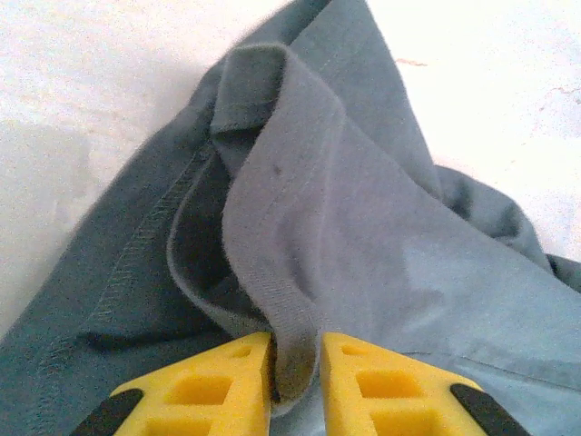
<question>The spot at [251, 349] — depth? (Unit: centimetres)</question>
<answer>Around 8.1 cm.</answer>
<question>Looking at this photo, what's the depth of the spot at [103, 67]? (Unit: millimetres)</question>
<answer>That's 104 mm.</answer>
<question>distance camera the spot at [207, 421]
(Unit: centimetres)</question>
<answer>The spot at [207, 421] sits about 5.9 cm away.</answer>
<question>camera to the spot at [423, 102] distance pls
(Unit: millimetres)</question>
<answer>The camera is 192 mm from the spot at [423, 102].</answer>
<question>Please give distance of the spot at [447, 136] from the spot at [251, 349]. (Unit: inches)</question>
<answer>Just about 7.1 in.</answer>
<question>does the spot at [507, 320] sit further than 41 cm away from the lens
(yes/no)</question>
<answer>No</answer>
